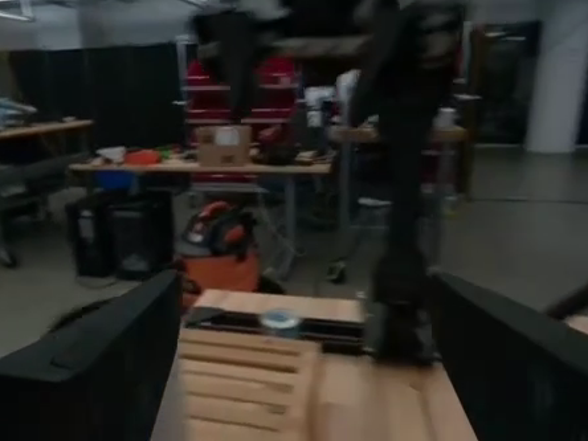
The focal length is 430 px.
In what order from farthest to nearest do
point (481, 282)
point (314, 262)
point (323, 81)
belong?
point (314, 262) → point (481, 282) → point (323, 81)

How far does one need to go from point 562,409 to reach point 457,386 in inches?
1.20

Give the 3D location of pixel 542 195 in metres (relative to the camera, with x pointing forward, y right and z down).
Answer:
(4.768, 2.704, -0.275)

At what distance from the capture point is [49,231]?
12.354 ft

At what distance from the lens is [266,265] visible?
3.031 meters

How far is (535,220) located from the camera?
13.200 feet

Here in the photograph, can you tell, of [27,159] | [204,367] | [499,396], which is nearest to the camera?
[499,396]

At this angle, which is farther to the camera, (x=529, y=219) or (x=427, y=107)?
(x=529, y=219)

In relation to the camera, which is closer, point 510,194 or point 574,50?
point 510,194

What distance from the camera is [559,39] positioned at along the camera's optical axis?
545.3cm

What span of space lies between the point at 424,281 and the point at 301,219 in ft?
10.048

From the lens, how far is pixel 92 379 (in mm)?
59

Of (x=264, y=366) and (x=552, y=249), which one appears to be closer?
(x=264, y=366)

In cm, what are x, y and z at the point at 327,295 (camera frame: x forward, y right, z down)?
(263.2, 20.3, 46.0)

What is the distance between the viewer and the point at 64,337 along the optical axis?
2.59 inches

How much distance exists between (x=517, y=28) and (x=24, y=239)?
607.9 centimetres

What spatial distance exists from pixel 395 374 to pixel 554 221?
399.0cm

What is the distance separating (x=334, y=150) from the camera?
299.2 cm

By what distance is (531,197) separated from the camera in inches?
187.02

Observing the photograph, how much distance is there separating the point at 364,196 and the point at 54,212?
2936 mm

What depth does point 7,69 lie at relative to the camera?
397.5cm

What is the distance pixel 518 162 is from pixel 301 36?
6.608m

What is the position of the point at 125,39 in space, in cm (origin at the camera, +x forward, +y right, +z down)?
(453.9, -182.8, -196.3)
